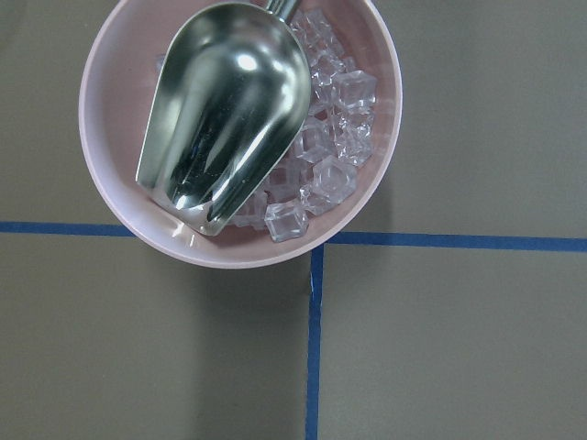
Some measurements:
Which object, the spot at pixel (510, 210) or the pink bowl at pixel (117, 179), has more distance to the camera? the spot at pixel (510, 210)
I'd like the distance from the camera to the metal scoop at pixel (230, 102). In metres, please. 0.266 m
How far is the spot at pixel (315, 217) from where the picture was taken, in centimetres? 29.8 cm
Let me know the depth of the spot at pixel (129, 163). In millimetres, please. 298 mm
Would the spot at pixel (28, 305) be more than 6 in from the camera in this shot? yes
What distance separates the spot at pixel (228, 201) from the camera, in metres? 0.279 m
